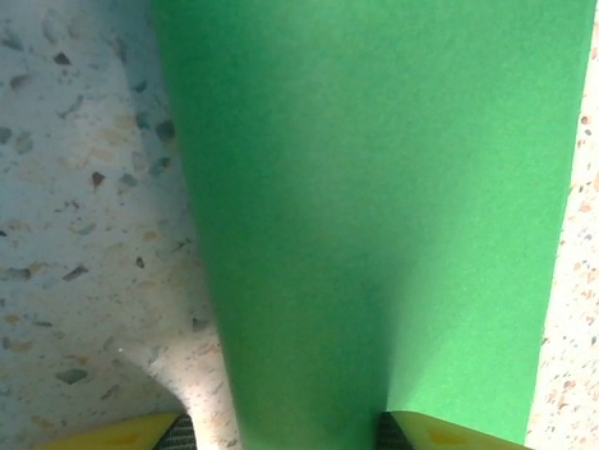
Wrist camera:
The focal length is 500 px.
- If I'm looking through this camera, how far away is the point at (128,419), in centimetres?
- 8.2 centimetres
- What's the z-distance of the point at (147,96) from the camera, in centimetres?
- 6.7 centimetres
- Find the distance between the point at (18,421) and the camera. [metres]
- 0.073 metres
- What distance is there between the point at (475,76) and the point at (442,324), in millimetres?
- 50 millimetres
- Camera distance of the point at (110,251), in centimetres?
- 7.1 centimetres
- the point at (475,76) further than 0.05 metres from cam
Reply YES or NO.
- YES
